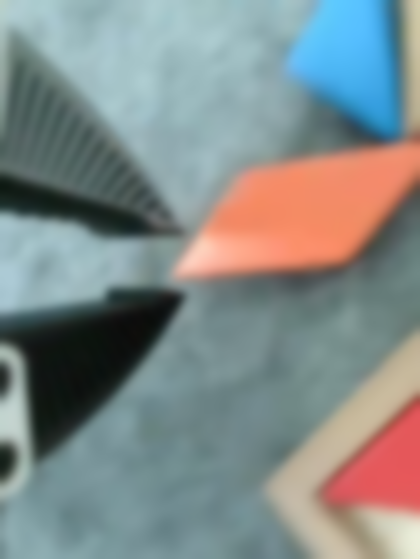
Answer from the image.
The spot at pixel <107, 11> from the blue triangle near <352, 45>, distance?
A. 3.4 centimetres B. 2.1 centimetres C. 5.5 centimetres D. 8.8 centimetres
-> D.
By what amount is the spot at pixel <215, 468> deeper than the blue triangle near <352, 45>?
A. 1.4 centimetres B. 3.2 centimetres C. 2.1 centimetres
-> B.
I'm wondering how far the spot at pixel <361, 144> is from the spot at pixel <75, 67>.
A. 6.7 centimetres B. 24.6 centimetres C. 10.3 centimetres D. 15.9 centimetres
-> C.
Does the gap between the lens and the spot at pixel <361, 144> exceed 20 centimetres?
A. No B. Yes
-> A.
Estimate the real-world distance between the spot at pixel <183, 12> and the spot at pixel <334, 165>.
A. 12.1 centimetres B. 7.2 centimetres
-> B.
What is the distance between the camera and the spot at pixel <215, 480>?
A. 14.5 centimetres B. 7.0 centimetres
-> A.
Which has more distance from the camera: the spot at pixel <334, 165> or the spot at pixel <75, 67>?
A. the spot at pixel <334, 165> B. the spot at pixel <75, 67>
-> B.
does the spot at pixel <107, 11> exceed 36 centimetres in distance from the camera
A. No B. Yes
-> A.
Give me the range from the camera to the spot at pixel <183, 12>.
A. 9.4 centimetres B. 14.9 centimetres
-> B.
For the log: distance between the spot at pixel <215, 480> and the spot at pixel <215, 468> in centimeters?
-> 0.4 centimetres
